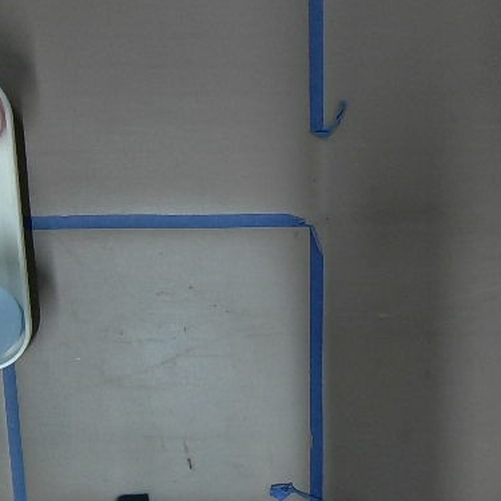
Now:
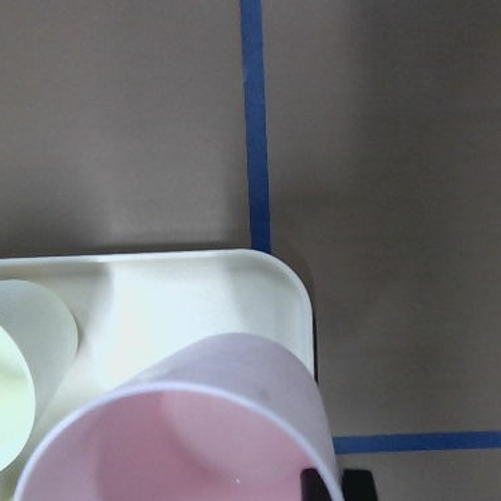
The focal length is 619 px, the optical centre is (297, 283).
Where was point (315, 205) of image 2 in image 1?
[17, 39]
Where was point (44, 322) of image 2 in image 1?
out of view
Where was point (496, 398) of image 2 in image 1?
[156, 189]
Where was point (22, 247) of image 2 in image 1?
out of view
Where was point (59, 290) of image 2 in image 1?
out of view
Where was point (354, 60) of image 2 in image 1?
out of view
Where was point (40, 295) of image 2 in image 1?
out of view
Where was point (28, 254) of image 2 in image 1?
out of view
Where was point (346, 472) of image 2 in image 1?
on the gripper
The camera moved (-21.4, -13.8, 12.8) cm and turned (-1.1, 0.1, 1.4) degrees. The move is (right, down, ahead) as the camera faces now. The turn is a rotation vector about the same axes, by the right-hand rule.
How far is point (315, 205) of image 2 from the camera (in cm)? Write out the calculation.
Match in image 1: (17, 39)
Lens distortion: small
Corrected for the turn = (17, 39) rotated by (1.1, -0.1, -1.4) degrees = (7, 32)
Parallax in x = 7 - 315 = -308 px
Pixels from centre = 7 - 297 = -290 px
Depth = (focal length · move right - pixels from centre · move ahead) / parallax = (619 · (-21.4) - (-290) · 12.8) / (-308) = (-13246.6 - (-3712)) / (-308) = -9534.6 / (-308) = 31.0 cm
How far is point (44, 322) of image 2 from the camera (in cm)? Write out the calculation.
Match in image 1: out of view, so can't triangulate
Depth by eye ≈ 27.4 cm
